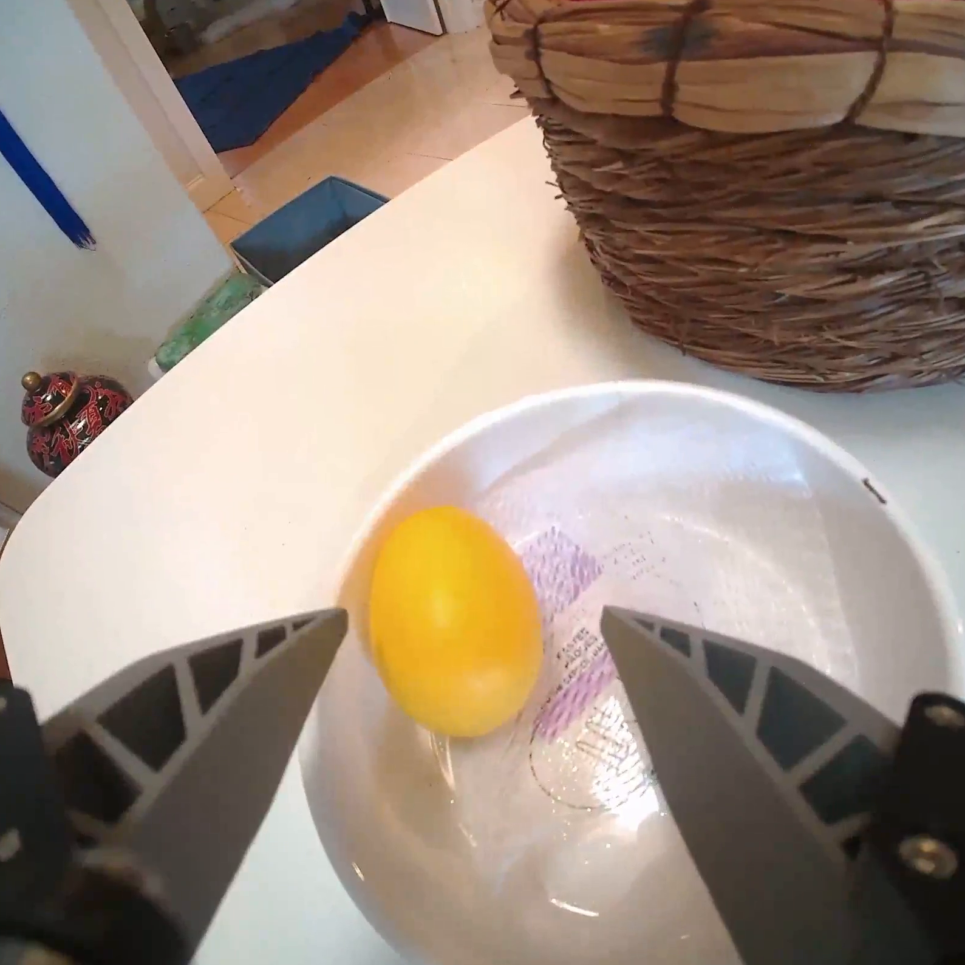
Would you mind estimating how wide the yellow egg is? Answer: about 4.1 cm
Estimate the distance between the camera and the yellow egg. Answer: about 12.8 cm
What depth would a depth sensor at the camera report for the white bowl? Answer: about 11.7 cm
